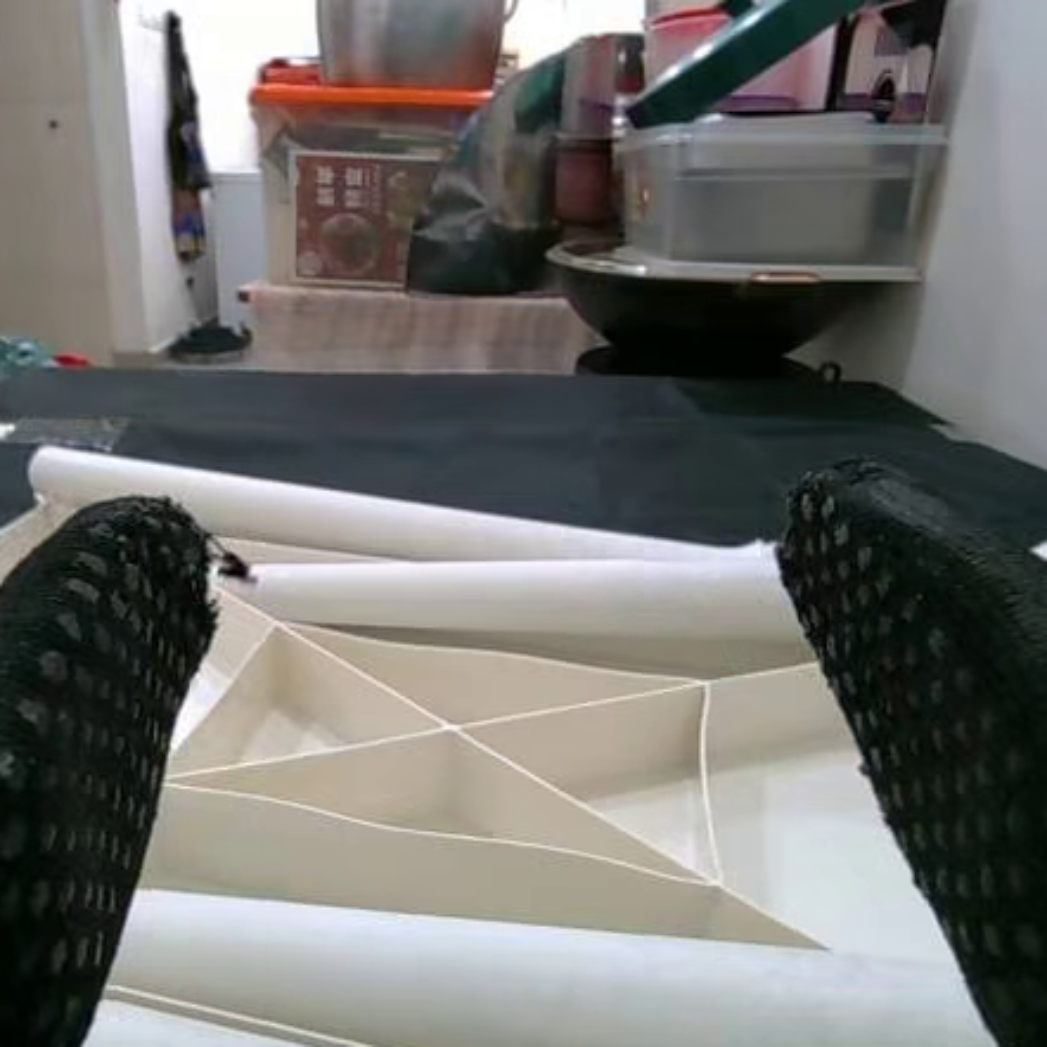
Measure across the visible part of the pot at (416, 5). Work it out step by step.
True span ≈ 28.5 cm
Opposite edges: (318, 5), (515, 5)
Apparent span = 515 − 318 = 197 px
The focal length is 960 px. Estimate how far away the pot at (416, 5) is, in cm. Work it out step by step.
Distance from the camera = focal length × true span ÷ apparent span = 960 × 28.5 ÷ 197 = 138.9 cm
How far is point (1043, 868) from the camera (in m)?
0.063
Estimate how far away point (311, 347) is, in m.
1.410
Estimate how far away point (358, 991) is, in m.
0.202
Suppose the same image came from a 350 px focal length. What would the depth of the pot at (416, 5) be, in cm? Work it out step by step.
Distance from the camera = focal length × true span ÷ apparent span = 350 × 28.5 ÷ 197 = 50.6 cm
